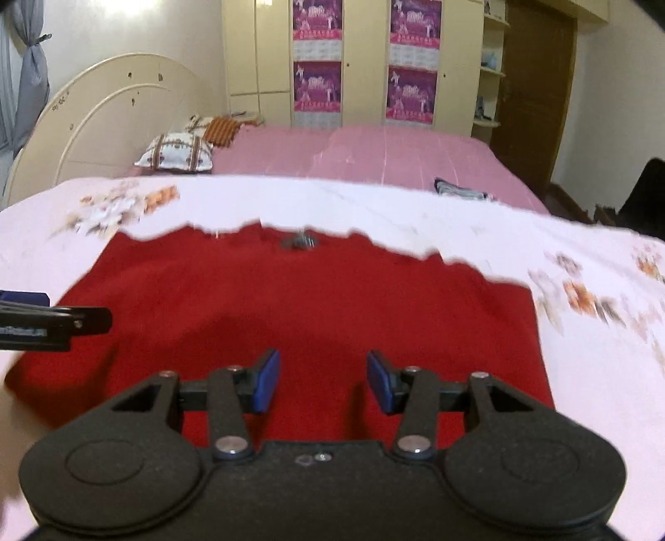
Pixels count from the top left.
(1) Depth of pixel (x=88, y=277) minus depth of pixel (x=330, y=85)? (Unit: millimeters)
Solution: -1859 millimetres.
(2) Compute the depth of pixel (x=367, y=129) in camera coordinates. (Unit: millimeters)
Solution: 1688 millimetres.
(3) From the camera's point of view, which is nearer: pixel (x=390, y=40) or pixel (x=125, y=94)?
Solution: Pixel (x=125, y=94).
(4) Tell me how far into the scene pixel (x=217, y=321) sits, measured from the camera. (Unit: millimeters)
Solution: 211 millimetres.
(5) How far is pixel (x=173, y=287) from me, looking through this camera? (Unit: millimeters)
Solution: 245 millimetres.
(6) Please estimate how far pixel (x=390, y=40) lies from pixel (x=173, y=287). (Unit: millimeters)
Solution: 2487 millimetres.
